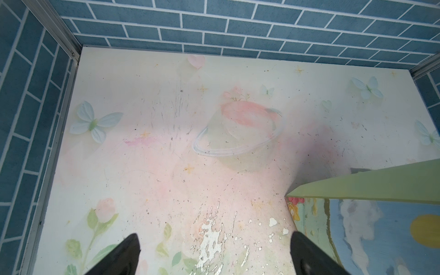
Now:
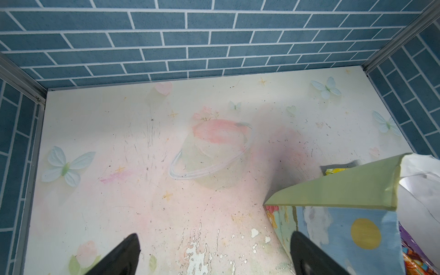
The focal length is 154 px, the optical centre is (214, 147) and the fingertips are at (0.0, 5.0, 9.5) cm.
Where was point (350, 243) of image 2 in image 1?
[407, 240]
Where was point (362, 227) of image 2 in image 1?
[428, 225]
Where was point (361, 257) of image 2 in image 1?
[423, 256]
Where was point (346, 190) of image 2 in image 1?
[405, 184]
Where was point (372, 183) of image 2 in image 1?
out of view
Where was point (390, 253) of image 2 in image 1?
out of view
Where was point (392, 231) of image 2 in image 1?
out of view
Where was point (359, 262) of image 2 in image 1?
[418, 260]
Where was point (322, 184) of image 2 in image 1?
[367, 177]
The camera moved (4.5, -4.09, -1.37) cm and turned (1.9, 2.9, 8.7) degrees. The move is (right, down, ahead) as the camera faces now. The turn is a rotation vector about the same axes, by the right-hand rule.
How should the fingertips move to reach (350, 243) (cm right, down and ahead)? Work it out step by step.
Same point in image 1: (407, 240)
Lens distortion: small
With the camera's turn undone = (407, 240) rotated by (-1.9, -2.9, -8.7) degrees = (402, 212)
Disparity in x = 402 - 350 = 52 px
Pixels from centre = 402 - 214 = 188 px
Depth = (focal length × move right - pixels from centre × move ahead) / disparity = (154 × 4.5 - 188 × (-1.37)) / 52 = (693 - (-257.56)) / 52 = 950.56 / 52 = 18.3 cm
Right of the camera ≈ 16.2 cm
Down from the camera ≈ 10.7 cm
From the fingertips = (right, down, depth) - fingertips = (16.2, 10.7, 18.3) - (0.0, 5.0, 9.5) = (16.2, 5.7, 8.8) cm
Between the fingers? no
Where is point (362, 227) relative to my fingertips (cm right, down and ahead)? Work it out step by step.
Same point in image 1: (428, 225)
Lens distortion: small
With the camera's turn undone = (428, 225) rotated by (-1.9, -2.9, -8.7) degrees = (418, 195)
Disparity in x = 418 - 362 = 56 px
Pixels from centre = 418 - 214 = 204 px
Depth = (focal length × move right - pixels from centre × move ahead) / disparity = (154 × 4.5 - 204 × (-1.37)) / 56 = (693 - (-279.48)) / 56 = 972.48 / 56 = 17.4 cm
Right of the camera ≈ 16.8 cm
Down from the camera ≈ 8.5 cm
From the fingertips = (right, down, depth) - fingertips = (16.8, 8.5, 17.4) - (0.0, 5.0, 9.5) = (16.8, 3.5, 7.9) cm
Between the fingers? no
